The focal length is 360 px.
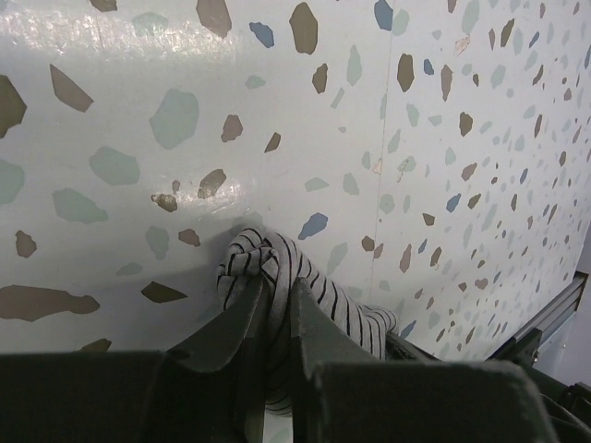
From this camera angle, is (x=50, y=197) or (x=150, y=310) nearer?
(x=50, y=197)

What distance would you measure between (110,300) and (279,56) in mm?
113

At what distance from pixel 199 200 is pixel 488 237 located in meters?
0.280

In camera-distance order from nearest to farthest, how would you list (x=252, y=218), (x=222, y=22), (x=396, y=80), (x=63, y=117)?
(x=63, y=117), (x=222, y=22), (x=252, y=218), (x=396, y=80)

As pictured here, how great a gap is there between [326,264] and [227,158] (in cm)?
8.4

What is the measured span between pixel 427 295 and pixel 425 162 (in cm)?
11.1

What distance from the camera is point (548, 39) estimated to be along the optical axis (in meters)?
0.285

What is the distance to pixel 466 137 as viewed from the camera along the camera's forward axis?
250mm

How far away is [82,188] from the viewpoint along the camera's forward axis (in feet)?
0.374

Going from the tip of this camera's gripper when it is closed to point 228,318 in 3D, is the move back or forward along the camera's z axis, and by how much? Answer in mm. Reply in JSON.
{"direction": "back", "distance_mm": 52}

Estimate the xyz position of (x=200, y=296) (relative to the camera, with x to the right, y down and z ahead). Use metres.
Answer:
(-0.043, 0.031, 0.153)

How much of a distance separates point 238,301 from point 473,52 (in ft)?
0.714

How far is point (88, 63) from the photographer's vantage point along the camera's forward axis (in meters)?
0.106

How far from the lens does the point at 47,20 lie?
9.7cm

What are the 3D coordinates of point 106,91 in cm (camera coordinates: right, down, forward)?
(-6.0, -4.1, 11.1)

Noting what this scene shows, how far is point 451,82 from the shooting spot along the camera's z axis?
8.68 inches

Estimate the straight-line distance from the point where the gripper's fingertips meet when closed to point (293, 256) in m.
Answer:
0.013

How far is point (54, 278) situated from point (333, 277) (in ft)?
0.436

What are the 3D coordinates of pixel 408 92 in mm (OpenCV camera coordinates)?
(59, -73, 198)

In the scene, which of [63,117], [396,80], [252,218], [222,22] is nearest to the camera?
[63,117]

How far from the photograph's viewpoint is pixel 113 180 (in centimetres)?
11.9

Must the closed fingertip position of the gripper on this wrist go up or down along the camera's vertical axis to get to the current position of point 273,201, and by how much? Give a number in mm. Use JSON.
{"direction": "up", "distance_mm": 35}

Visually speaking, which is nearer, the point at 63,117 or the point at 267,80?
the point at 63,117

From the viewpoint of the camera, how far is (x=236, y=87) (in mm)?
136

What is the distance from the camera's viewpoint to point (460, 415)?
0.099ft

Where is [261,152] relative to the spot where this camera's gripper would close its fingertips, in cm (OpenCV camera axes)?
(-0.9, -5.5, 0.3)

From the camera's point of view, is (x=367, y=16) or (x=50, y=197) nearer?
(x=50, y=197)
